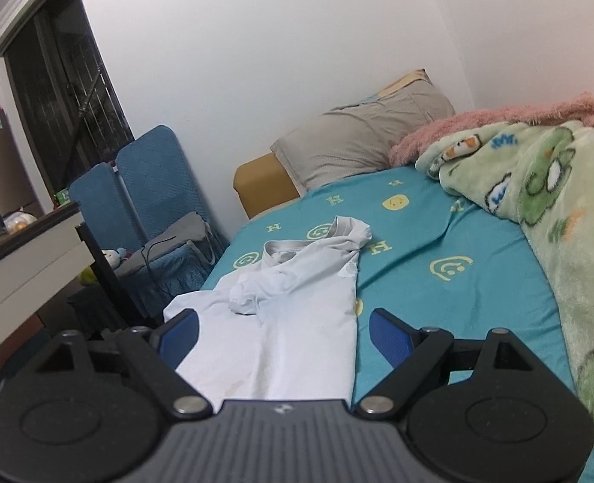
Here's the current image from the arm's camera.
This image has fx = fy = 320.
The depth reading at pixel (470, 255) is 0.469 m.
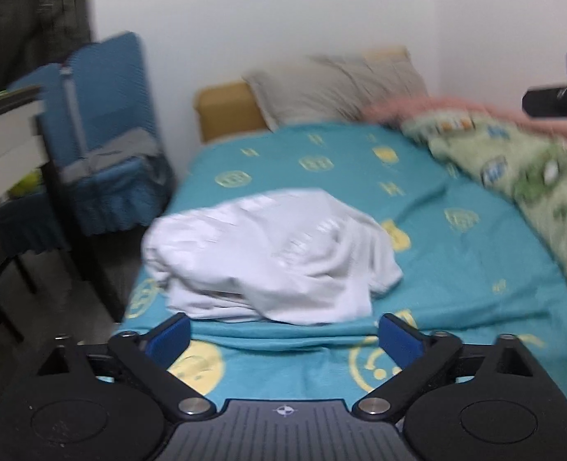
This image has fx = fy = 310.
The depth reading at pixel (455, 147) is 0.644 m.
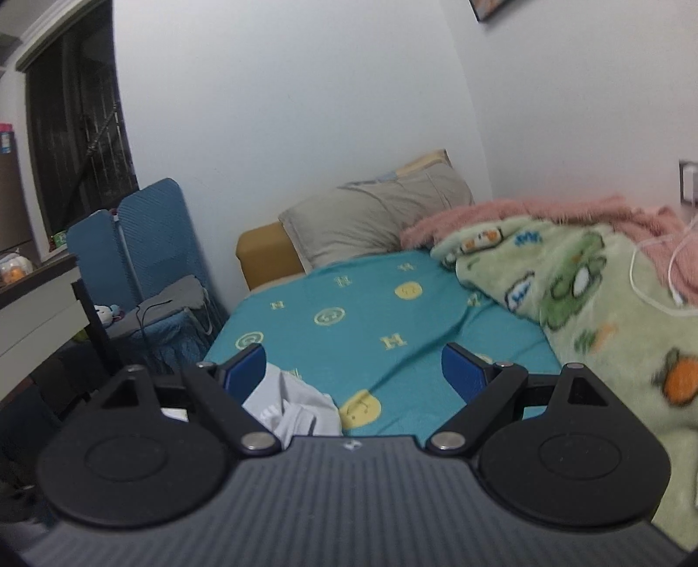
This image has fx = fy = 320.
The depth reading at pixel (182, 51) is 1.044 m.
